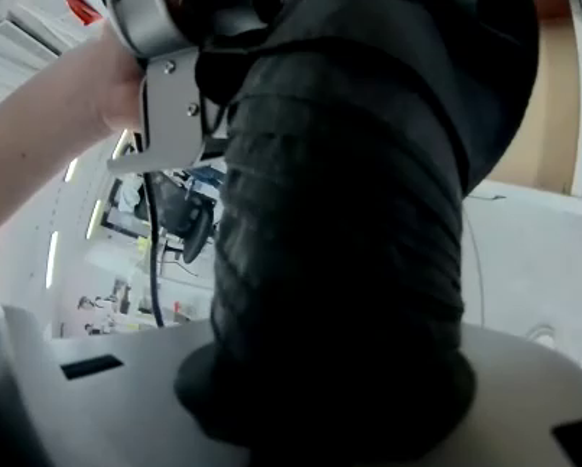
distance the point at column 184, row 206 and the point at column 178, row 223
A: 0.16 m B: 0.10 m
A
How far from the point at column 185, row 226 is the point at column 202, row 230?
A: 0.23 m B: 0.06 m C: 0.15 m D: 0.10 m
A
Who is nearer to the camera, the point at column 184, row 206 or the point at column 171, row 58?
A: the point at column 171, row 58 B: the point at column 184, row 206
A
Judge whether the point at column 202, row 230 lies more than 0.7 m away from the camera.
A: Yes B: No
A
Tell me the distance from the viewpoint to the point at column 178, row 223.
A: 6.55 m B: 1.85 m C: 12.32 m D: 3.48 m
B
